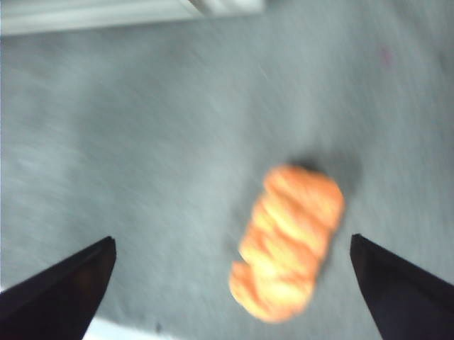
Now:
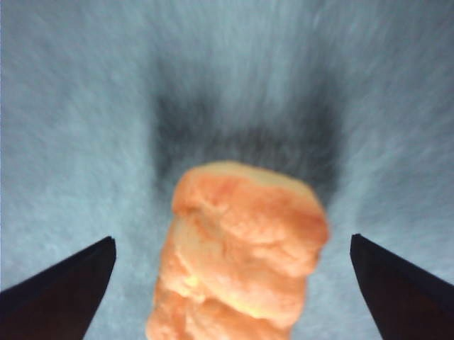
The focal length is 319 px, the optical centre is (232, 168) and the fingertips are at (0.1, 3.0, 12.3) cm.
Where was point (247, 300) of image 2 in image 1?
[297, 227]
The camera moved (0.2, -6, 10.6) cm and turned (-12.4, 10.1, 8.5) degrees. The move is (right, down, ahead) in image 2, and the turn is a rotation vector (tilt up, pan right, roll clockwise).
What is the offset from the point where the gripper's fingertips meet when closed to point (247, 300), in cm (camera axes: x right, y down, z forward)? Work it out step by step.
Same point in image 1: (297, 227)
Lens distortion: small
Corrected for the turn = (297, 227) rotated by (12.4, -10.1, -8.5) degrees = (242, 151)
Shift in y = 151 − 300 = -149 px
Pixels from centre = 151 − 168 = -17 px
Depth = (focal length × move down − pixels from centre × move ahead) ÷ shift = (319 × (-6) − (-17) × 10.6) ÷ (-149) = (-1914 − (-180.2)) ÷ (-149) = -1733.8 ÷ (-149) = 11.6 cm
Right of the camera = (x − centre x) × depth ÷ focal length = (247 − 232) × 11.6 ÷ 319 = 0.5 cm
Down from the camera = (y − centre y) × depth ÷ focal length = (300 − 168) × 11.6 ÷ 319 = 4.8 cm
From the fingertips = (right, down, depth) − fingertips = (0.5, 4.8, 11.6) − (0.1, 3.0, 12.3) = (0.4, 1.8, -0.7) cm
Between the fingers? maybe
